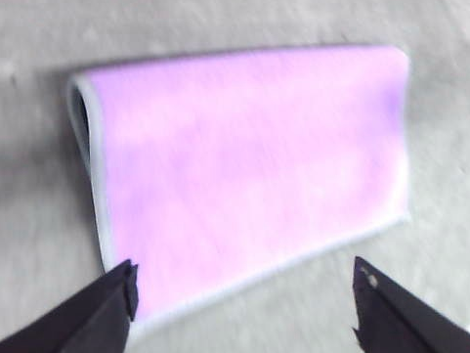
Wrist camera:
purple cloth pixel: <246, 162>
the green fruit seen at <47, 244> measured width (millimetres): Not in frame.
